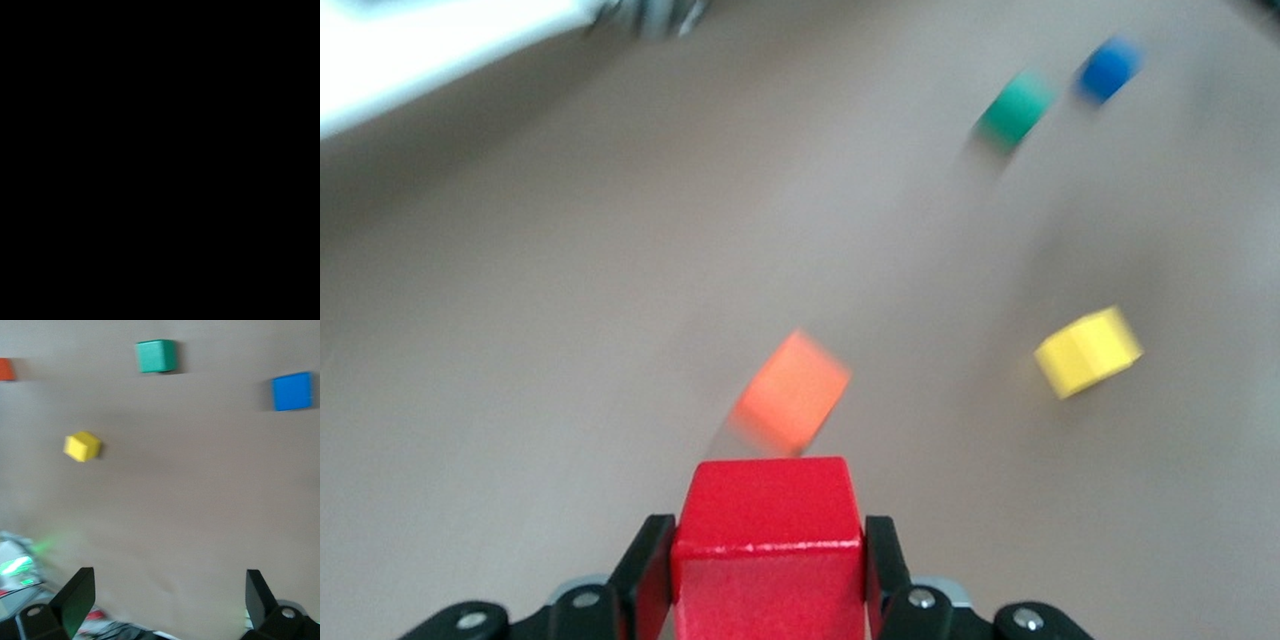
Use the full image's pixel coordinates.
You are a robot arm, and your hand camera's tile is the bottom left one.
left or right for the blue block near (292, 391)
right
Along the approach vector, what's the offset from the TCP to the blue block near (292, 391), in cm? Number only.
23.8
